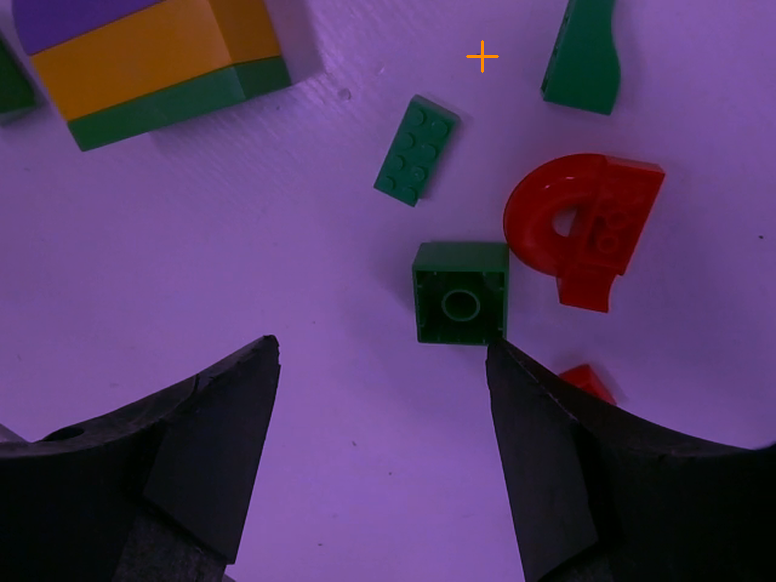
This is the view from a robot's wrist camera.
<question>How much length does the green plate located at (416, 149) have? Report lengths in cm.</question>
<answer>3.3 centimeters</answer>
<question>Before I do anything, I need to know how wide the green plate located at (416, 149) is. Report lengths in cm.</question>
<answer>1.6 centimeters</answer>
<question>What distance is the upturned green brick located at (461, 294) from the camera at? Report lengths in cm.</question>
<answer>16.8 centimeters</answer>
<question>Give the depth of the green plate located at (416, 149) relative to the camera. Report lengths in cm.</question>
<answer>15.4 centimeters</answer>
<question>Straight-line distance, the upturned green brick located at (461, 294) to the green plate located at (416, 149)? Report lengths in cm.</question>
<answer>5.2 centimeters</answer>
